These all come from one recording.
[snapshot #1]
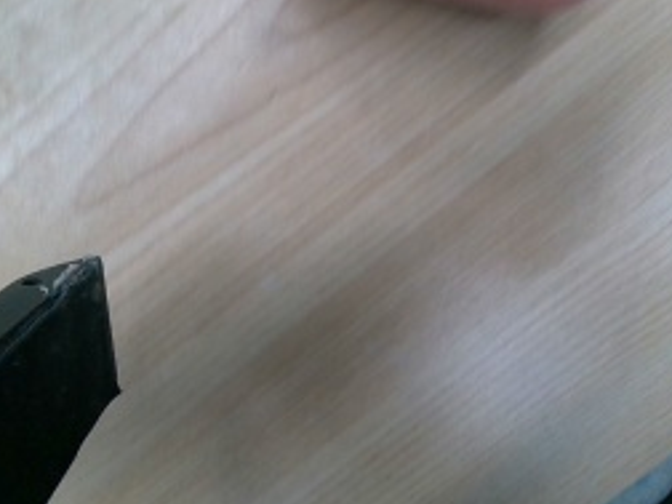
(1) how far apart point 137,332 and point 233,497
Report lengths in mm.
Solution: 45
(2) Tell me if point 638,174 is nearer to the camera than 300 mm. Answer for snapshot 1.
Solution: yes
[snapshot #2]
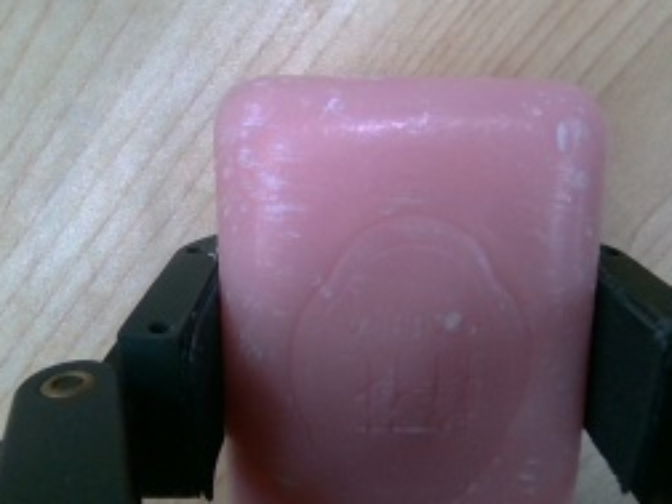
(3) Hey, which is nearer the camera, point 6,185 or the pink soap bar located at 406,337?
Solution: pink soap bar located at 406,337
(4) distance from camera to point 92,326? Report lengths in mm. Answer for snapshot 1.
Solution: 83
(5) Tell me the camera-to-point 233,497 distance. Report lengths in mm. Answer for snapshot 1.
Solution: 132
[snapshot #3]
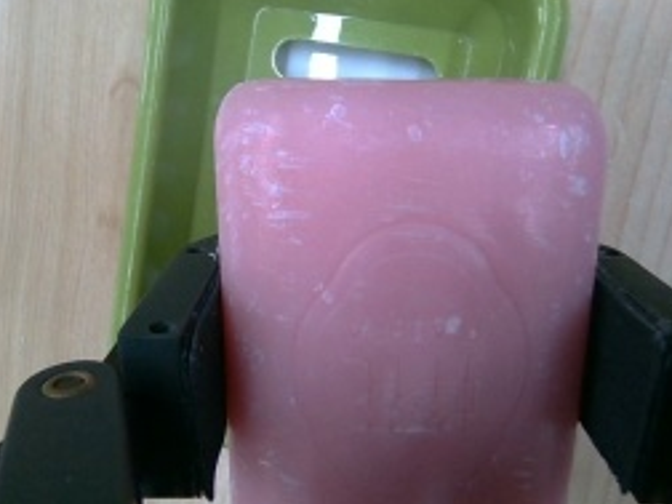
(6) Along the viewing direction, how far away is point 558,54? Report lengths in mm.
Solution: 124
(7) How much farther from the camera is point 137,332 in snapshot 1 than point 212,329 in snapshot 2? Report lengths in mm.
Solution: 47
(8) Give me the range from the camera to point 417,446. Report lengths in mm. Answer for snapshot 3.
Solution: 72
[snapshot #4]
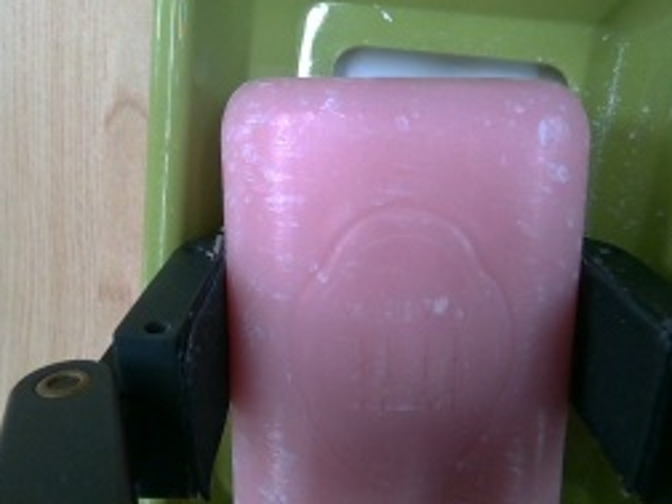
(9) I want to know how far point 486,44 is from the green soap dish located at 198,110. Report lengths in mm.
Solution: 57
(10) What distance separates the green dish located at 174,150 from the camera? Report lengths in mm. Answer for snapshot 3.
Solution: 143
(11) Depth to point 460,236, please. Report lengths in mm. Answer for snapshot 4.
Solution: 70
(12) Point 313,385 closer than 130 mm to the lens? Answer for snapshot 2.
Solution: yes
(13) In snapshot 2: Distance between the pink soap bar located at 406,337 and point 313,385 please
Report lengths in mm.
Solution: 13
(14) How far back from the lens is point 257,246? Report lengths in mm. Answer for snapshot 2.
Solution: 68
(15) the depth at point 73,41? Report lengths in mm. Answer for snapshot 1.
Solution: 111
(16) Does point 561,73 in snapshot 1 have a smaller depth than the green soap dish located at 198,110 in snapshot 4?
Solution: no
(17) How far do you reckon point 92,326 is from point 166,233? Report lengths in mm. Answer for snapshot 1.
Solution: 38
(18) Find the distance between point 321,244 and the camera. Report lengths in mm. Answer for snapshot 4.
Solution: 71
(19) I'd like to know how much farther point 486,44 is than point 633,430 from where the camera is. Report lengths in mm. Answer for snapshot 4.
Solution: 41
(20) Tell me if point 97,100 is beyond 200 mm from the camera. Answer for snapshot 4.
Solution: no
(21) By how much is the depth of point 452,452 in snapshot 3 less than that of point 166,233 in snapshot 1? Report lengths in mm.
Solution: 47
